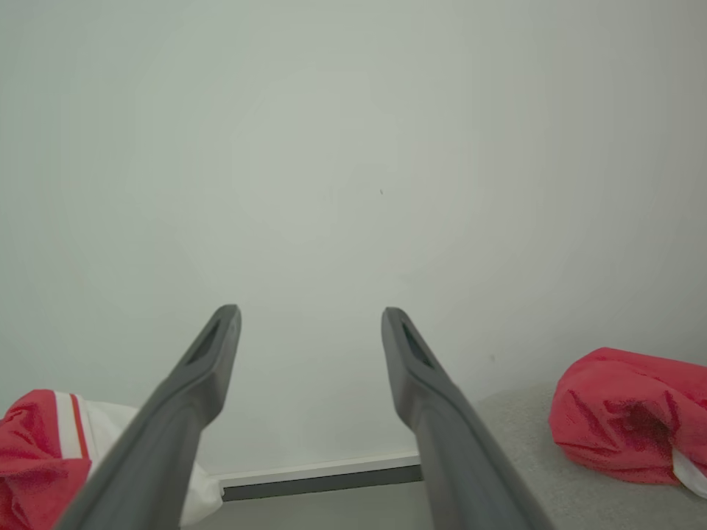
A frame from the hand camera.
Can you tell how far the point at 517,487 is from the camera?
0.058 m
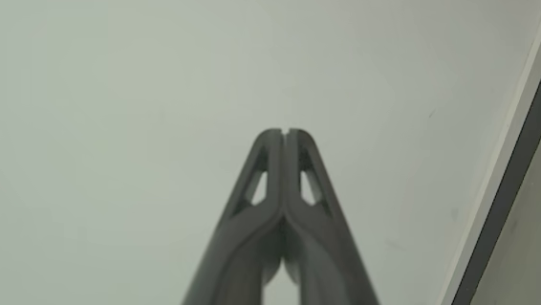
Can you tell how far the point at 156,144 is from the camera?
0.733 m
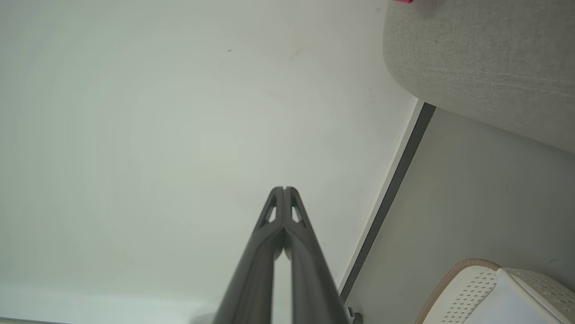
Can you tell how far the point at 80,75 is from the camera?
0.523 m
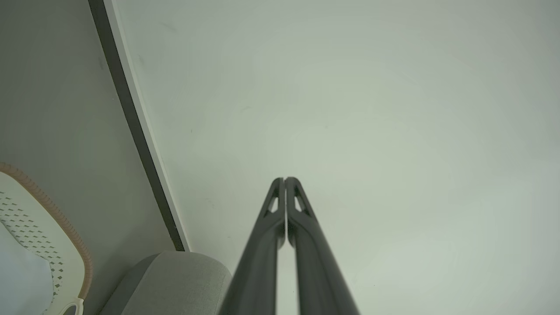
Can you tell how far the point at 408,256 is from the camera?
0.912 m
